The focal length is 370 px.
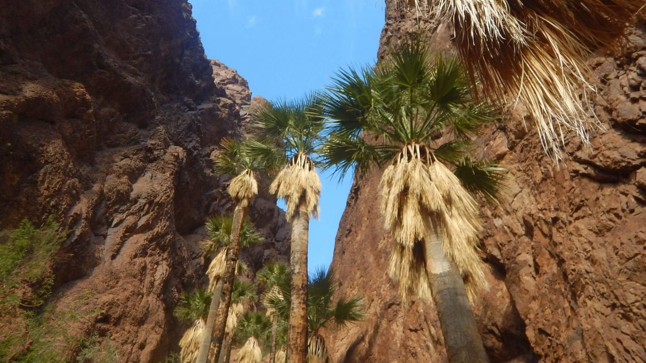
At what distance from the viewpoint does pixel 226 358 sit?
1627 cm

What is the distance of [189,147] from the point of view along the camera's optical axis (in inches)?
1101

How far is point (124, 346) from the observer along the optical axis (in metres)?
16.6

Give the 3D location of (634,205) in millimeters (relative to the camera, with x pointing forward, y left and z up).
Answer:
(6496, -5416, -414)

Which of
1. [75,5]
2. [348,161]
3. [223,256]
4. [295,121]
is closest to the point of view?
[348,161]

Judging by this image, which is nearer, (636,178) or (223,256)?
(636,178)

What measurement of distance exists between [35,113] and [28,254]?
27.9 ft

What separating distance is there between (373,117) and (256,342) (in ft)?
50.9

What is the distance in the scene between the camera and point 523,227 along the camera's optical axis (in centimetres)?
1067

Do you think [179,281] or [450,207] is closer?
[450,207]

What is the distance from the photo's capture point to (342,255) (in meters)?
23.0

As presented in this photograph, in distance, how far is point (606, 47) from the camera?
210 centimetres

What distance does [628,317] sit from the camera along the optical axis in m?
6.07

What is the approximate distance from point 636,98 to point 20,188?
64.4ft

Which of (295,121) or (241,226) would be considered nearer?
(295,121)

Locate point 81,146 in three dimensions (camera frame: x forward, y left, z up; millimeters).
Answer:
(18953, 12235, 1783)

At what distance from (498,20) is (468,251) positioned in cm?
438

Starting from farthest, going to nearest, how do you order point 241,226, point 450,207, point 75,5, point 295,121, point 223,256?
point 75,5
point 223,256
point 241,226
point 295,121
point 450,207

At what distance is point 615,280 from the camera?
642 cm

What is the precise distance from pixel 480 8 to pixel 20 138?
739 inches

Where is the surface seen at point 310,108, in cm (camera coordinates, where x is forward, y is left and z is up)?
(980, 32, 192)

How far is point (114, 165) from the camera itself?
20.8m

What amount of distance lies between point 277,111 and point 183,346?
478 inches
